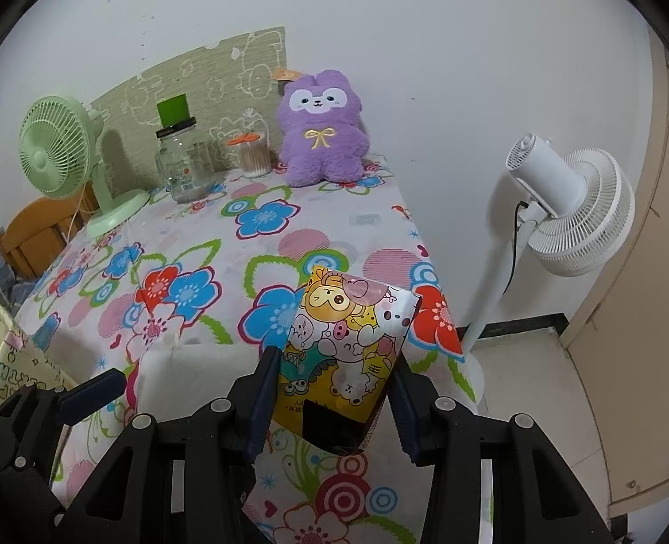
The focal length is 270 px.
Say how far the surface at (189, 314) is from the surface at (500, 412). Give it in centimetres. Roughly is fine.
Best guess: 100 centimetres.
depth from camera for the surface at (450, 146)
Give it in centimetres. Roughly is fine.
49 centimetres from the camera.
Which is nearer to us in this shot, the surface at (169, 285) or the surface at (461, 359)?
It's the surface at (461, 359).
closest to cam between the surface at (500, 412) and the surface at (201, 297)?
That would be the surface at (201, 297).
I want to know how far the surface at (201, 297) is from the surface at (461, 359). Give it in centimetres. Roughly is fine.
Roughly 23 centimetres.
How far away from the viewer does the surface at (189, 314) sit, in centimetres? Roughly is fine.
It's roughly 22 centimetres from the lens.
